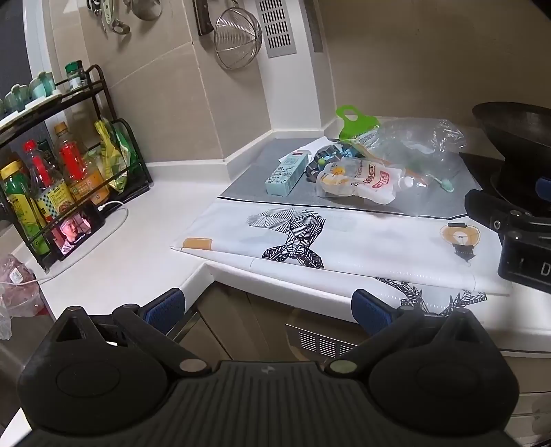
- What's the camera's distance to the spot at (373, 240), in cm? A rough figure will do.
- 33 centimetres
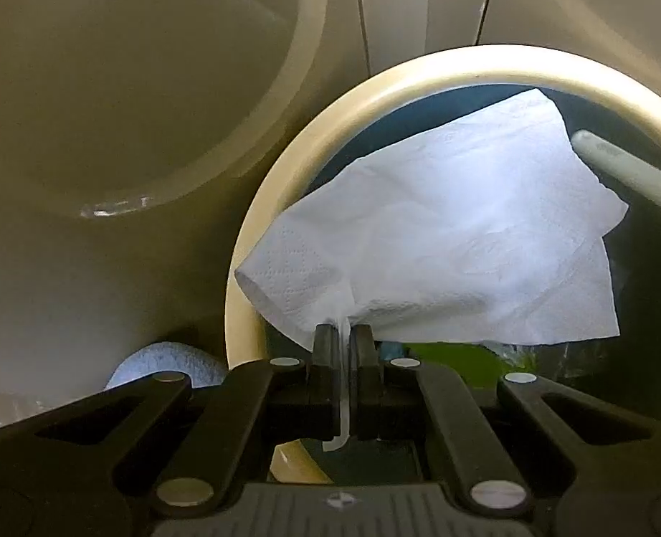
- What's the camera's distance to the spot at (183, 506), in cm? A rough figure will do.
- 6 centimetres
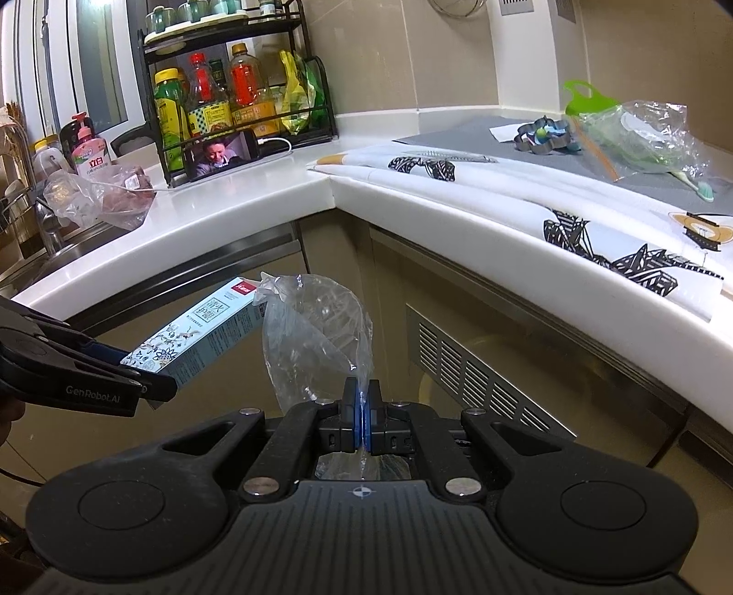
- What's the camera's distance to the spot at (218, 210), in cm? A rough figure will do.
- 34 centimetres
